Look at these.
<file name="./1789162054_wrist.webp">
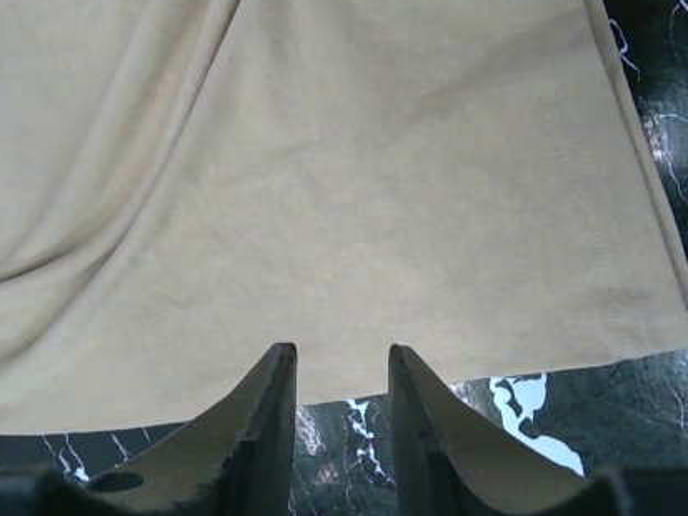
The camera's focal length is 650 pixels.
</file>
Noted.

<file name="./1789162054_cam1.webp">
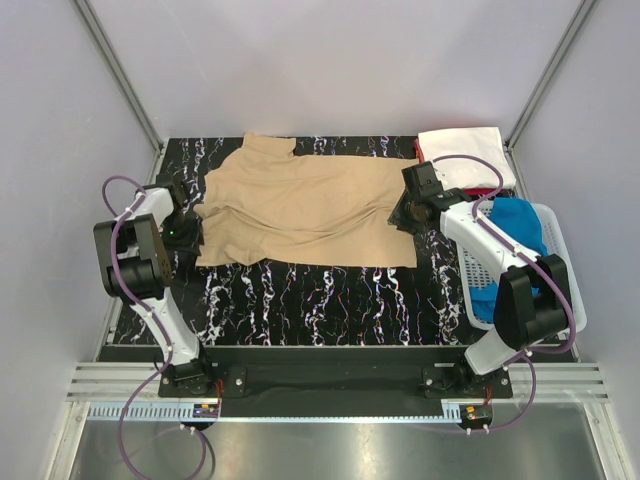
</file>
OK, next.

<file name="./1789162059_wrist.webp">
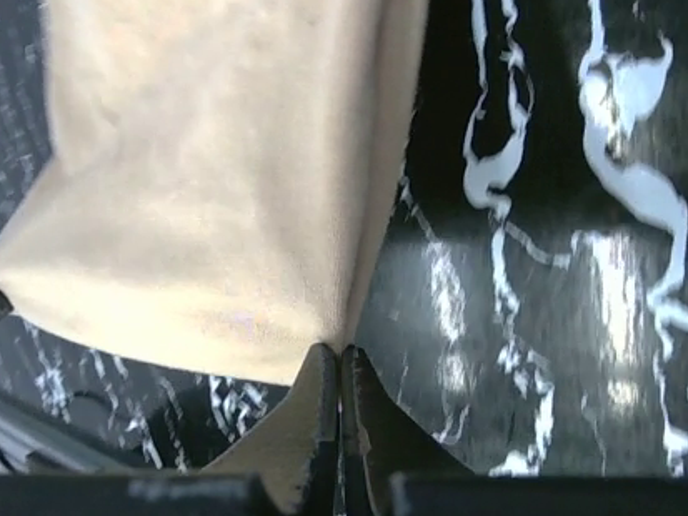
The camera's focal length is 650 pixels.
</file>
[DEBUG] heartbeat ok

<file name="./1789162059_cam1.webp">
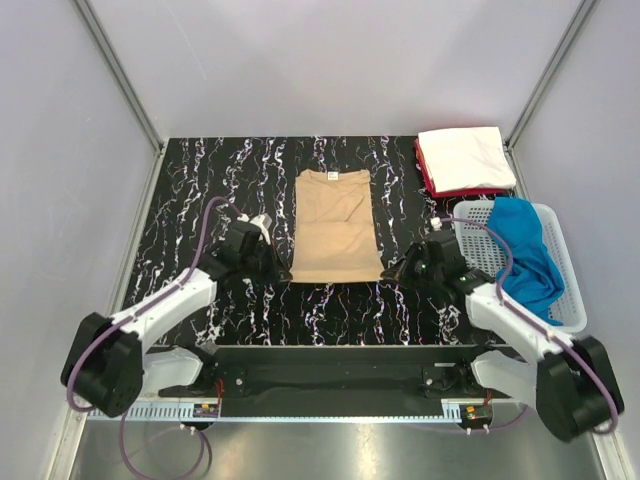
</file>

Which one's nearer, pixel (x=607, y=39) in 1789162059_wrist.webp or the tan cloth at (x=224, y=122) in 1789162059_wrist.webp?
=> pixel (x=607, y=39) in 1789162059_wrist.webp
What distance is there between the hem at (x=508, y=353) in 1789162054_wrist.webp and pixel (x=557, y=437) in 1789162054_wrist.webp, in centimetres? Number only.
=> 4.1
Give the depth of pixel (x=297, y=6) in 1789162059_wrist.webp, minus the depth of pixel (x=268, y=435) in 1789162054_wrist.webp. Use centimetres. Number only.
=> 9.5
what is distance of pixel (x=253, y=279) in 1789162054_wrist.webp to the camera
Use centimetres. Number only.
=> 28.6
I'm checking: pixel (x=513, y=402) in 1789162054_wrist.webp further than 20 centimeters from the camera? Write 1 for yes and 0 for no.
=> 1
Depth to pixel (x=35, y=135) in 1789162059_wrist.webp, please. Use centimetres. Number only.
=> 40.7
